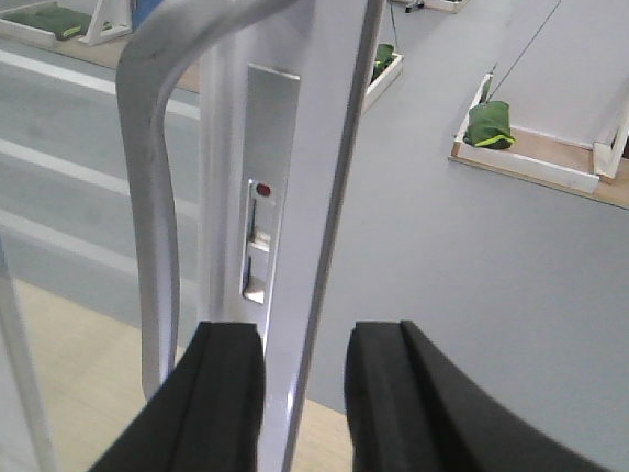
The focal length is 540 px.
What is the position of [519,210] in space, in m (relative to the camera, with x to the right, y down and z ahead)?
(0.817, -0.104, 2.176)

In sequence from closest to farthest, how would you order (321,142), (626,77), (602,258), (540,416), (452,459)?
(452,459)
(321,142)
(540,416)
(602,258)
(626,77)

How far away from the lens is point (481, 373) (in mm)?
1440

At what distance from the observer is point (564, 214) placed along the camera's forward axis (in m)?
2.20

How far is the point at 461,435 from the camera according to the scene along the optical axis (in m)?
0.08

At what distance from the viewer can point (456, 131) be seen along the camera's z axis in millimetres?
2771

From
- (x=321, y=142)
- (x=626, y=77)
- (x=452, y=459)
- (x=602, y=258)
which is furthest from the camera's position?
(x=626, y=77)

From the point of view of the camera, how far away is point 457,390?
9.2 cm

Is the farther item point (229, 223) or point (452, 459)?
point (229, 223)

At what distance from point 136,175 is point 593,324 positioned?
1695 mm

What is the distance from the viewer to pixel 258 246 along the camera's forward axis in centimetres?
33.2

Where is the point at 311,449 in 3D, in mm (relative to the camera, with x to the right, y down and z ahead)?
(-7, 455, 1183)

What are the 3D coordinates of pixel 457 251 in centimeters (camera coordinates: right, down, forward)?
(49.2, 5.4, 188.3)

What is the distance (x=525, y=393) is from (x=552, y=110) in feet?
5.87

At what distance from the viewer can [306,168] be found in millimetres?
293

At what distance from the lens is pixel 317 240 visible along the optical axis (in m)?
0.32

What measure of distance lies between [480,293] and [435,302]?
0.546 feet

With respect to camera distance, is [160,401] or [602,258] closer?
[160,401]

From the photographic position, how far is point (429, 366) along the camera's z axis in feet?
0.32

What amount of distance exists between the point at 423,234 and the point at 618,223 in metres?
0.86

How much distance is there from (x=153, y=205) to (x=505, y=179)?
2312 millimetres

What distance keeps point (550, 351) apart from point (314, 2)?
150.7 cm

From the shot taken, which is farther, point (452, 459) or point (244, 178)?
point (244, 178)
